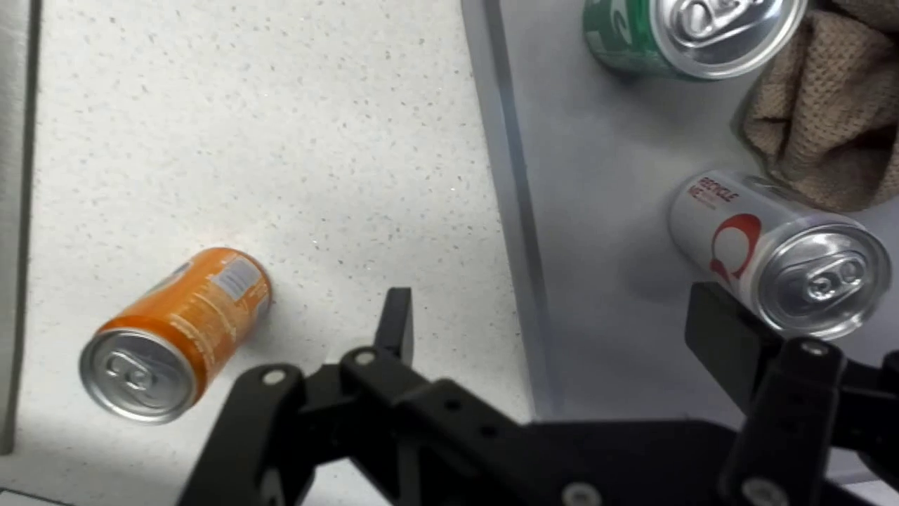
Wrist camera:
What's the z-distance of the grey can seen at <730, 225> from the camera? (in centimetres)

The camera is 24 centimetres from the grey can seen at <730, 225>.

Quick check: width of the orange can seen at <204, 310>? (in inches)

Something like 2 inches.

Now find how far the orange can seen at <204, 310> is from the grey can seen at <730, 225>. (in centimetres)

It comes to 26 centimetres.

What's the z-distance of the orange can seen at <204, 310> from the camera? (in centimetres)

Somewhere near 27 centimetres.

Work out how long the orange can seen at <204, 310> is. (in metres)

That's around 0.11 metres.

